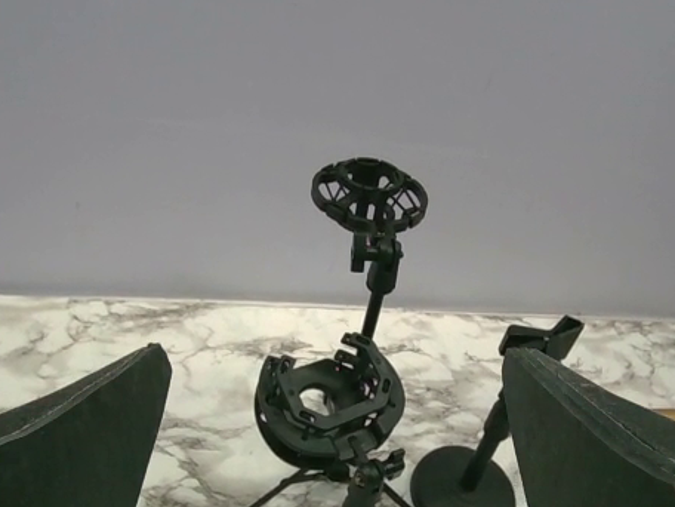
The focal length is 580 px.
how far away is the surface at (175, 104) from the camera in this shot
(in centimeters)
62.1 centimeters.
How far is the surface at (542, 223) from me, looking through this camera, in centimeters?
77.0 centimeters.
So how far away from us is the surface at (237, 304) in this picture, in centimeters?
76.7 centimeters.
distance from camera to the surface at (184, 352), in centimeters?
68.5 centimeters.
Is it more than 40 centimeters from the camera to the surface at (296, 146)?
Yes.
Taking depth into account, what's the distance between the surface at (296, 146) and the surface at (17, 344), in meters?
0.384 meters.
